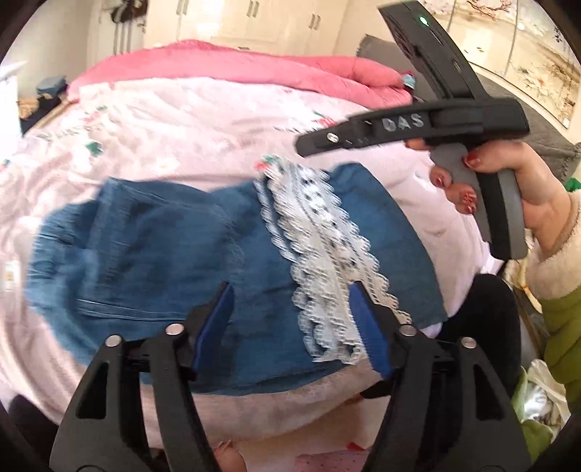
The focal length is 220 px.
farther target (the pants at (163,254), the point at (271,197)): The point at (271,197)
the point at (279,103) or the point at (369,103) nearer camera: The point at (279,103)
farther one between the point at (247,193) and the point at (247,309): The point at (247,193)
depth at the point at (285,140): 0.381 m
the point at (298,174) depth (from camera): 0.222 m
